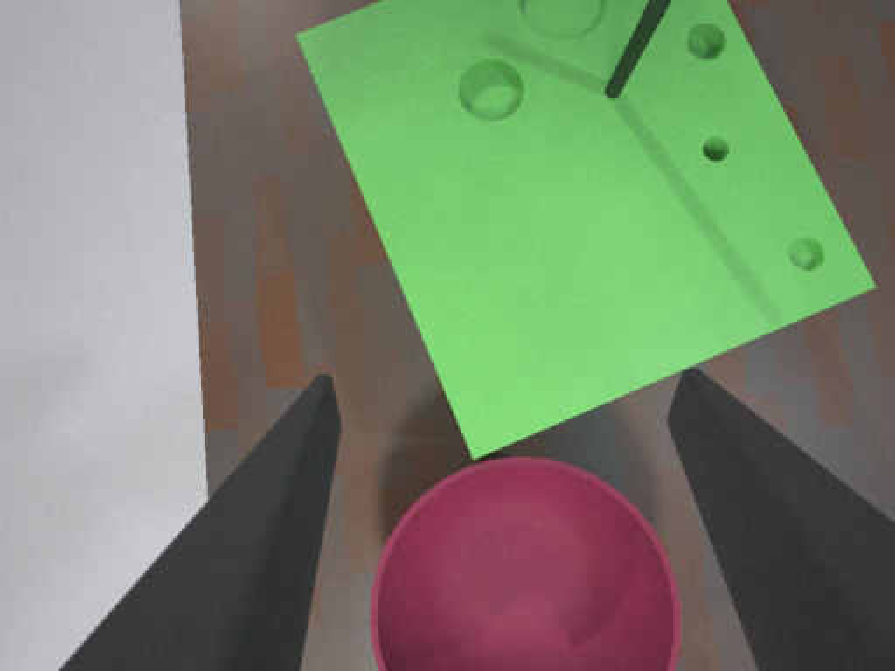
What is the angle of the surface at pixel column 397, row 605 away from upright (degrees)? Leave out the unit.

27

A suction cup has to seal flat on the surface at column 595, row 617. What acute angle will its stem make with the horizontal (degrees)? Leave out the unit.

49

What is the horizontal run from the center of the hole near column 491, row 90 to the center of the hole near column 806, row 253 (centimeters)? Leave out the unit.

14

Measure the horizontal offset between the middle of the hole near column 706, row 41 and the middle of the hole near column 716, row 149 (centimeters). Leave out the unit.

5

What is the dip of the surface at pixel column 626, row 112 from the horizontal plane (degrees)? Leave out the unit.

0

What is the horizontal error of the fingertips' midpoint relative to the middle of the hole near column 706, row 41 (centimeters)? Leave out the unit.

18

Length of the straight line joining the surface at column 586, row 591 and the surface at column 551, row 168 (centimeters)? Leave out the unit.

21

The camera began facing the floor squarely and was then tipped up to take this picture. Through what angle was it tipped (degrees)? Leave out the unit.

6

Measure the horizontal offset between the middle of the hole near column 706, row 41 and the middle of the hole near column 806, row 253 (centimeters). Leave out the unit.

10

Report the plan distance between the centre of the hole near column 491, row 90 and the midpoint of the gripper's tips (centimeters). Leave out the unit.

13

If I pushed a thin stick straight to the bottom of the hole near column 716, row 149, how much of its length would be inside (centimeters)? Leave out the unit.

1

